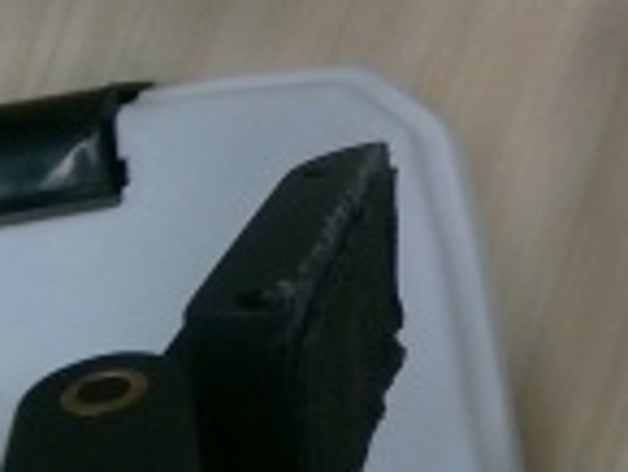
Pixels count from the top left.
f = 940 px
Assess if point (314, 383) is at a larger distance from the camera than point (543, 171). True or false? False.
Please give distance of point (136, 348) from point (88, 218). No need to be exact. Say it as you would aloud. Twenty-four millimetres.
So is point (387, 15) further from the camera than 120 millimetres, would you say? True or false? True.
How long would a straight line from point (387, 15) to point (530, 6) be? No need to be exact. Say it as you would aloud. Twenty-nine millimetres.
